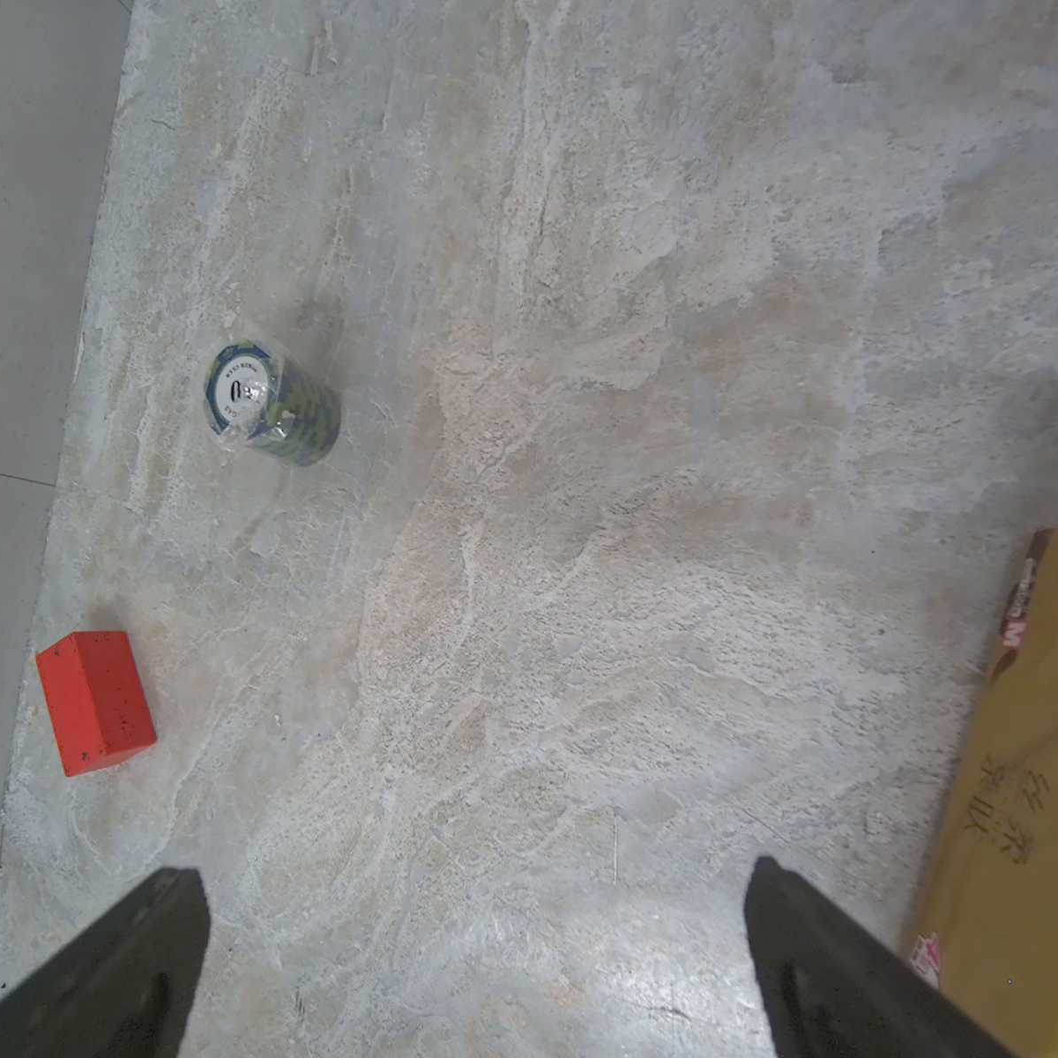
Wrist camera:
The true width of the camouflage-patterned roll is 3.5cm.
From where the picture was taken, the camouflage-patterned roll is about 23.2cm away.
Tip to tip, the red block measures about 6.0cm.
Taking depth into account, the camouflage-patterned roll at x=275, y=409 and the red block at x=86, y=670 are 15.1cm apart.
